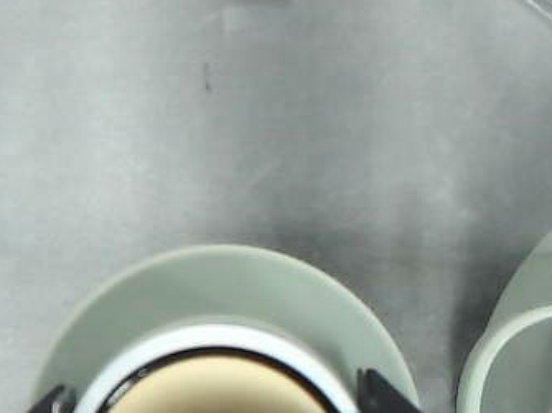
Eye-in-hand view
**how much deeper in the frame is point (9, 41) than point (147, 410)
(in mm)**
~286 millimetres.

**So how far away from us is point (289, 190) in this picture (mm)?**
~379 millimetres.

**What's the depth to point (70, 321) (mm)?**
~127 millimetres.

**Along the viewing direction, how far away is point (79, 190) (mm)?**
~376 millimetres.

